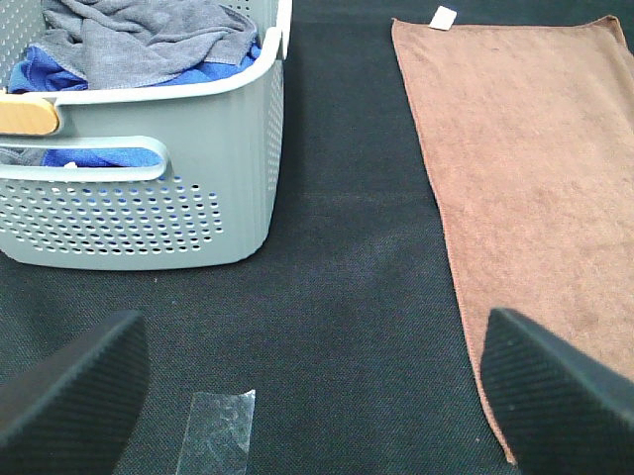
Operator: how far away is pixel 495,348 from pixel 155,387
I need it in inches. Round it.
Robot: 12 in
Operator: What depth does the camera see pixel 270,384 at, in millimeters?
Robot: 361 mm
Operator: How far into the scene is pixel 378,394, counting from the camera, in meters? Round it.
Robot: 0.36 m
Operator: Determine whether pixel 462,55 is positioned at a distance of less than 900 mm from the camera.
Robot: yes
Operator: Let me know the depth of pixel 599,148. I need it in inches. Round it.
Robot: 21 in
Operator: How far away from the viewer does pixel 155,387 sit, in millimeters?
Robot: 358 mm
